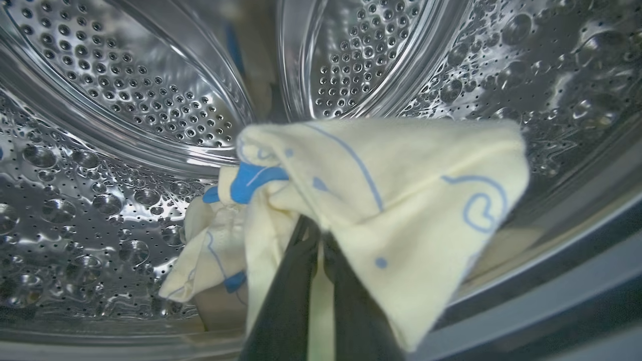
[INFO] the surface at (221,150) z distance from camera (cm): 34.2
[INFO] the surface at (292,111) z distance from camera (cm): 34.1
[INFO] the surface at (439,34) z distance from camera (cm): 27.2
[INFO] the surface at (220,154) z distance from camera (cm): 34.3
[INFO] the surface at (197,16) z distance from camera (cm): 24.0
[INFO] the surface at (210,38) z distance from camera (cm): 25.9
